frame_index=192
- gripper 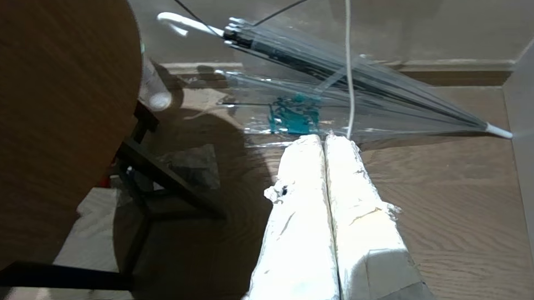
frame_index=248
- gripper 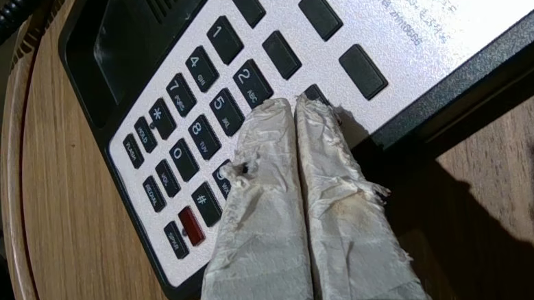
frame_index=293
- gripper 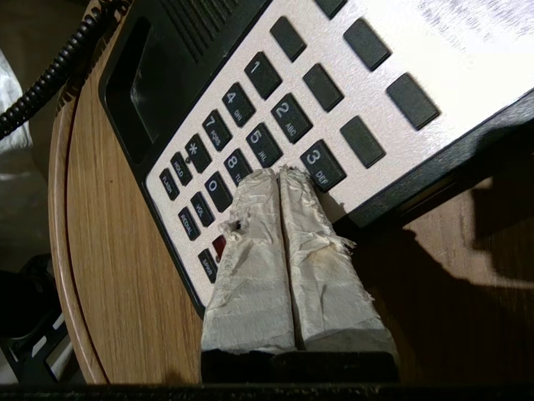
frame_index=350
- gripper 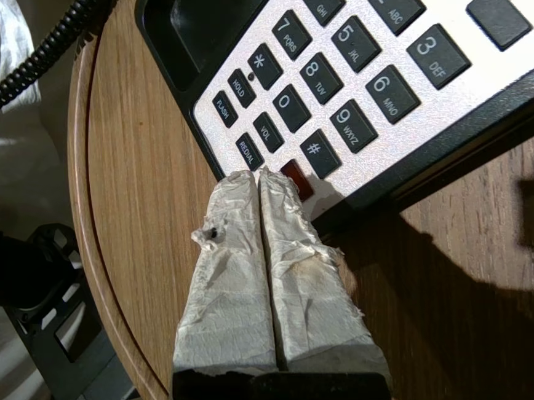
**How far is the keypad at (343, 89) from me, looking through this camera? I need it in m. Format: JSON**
{"result_m": 0.131}

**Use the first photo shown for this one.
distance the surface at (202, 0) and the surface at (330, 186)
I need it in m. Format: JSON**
{"result_m": 0.610}

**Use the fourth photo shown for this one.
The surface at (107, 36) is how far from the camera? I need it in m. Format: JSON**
{"result_m": 0.265}

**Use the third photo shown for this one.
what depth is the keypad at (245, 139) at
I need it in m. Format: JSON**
{"result_m": 0.142}

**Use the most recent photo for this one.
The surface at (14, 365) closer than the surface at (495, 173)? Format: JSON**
{"result": false}

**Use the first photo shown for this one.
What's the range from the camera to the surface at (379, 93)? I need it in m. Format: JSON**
{"result_m": 0.656}

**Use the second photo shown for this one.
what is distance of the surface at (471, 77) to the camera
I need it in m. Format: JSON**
{"result_m": 0.113}

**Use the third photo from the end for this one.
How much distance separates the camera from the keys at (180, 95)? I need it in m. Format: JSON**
{"result_m": 0.181}

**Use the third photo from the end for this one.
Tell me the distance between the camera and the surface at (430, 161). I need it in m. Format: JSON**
{"result_m": 0.156}

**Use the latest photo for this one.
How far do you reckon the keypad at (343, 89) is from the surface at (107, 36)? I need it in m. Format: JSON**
{"result_m": 0.207}

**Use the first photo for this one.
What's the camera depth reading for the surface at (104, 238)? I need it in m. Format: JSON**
{"result_m": 0.751}

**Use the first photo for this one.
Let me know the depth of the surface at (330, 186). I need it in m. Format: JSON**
{"result_m": 0.101}

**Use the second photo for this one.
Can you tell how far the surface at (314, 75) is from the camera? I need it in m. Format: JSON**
{"result_m": 0.142}

